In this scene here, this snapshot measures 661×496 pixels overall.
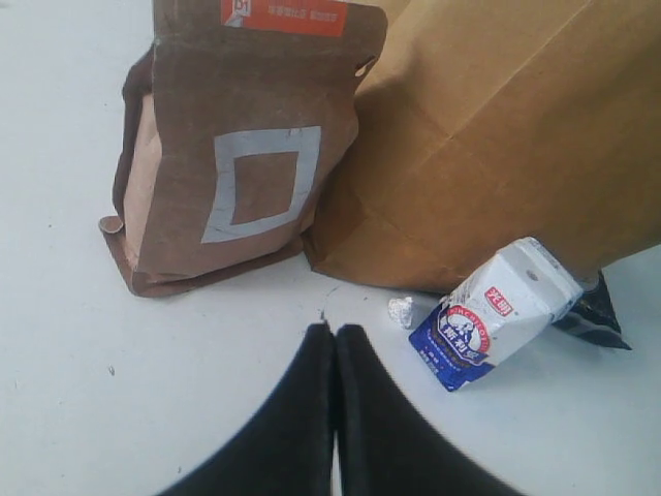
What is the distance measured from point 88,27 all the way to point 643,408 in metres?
0.534

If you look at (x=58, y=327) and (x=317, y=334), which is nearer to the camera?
(x=317, y=334)

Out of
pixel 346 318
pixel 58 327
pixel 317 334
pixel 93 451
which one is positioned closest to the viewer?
pixel 317 334

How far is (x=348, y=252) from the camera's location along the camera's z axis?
1.105 ft

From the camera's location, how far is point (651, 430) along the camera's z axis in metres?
0.378

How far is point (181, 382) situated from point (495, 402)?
0.201 m

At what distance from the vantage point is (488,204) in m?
0.299

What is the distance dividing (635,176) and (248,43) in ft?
0.718

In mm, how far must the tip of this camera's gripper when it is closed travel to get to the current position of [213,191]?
139

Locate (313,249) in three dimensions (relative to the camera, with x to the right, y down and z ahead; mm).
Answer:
(-11, 17, 347)

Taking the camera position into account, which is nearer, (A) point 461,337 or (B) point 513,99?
(B) point 513,99

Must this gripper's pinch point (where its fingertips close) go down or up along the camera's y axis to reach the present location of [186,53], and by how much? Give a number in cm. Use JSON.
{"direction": "up", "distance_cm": 9.7}

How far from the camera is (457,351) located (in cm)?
31.1

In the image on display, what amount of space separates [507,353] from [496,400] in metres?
0.051

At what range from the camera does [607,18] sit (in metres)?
0.233

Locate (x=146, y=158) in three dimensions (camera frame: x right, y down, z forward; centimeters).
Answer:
(-8.1, -2.9, 22.5)

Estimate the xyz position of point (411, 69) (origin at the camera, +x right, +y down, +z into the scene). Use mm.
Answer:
(43, -81, 267)

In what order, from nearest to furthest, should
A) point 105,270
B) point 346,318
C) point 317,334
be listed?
1. point 317,334
2. point 105,270
3. point 346,318

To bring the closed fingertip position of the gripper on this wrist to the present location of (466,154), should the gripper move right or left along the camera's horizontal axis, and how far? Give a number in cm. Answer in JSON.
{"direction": "right", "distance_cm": 7.3}

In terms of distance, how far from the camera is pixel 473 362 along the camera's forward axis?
31.0 cm

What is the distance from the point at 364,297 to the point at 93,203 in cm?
18.1

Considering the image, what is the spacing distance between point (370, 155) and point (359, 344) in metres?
0.207

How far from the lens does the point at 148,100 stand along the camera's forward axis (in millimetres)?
207

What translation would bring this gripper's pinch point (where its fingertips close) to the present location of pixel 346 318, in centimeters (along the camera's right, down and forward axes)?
(1.0, 2.9, 20.8)

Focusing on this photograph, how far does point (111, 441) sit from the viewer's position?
0.226m

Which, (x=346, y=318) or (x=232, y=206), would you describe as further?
(x=346, y=318)

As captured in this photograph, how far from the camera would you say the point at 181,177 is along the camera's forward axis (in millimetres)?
222
